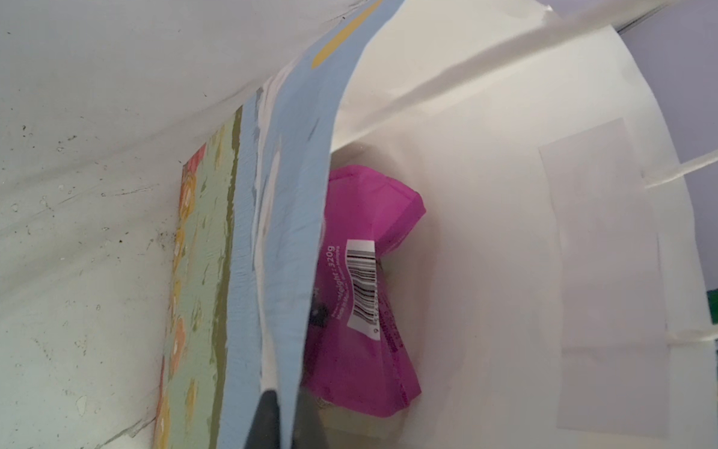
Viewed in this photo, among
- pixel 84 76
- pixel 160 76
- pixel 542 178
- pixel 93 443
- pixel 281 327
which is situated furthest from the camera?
pixel 160 76

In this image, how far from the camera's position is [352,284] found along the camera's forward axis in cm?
23.9

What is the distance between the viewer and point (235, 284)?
159 millimetres

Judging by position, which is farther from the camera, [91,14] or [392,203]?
[91,14]

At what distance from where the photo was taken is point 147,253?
307 millimetres

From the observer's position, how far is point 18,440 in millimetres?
244

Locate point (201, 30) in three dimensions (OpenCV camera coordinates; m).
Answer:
(-0.159, -0.183, 0.372)

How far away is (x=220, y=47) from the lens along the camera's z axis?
1.245 feet

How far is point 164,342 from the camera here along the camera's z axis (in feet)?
0.968

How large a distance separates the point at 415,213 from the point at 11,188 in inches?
11.63

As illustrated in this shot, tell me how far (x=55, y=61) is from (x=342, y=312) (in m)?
0.309

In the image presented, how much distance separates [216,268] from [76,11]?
0.299 meters

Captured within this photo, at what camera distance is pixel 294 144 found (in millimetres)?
109

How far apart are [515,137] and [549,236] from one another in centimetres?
5.3

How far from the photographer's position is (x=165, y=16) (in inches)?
14.02

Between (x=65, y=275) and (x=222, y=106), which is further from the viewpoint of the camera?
(x=222, y=106)

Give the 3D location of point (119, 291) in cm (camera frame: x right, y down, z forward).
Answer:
(-18.5, 4.8, 29.1)
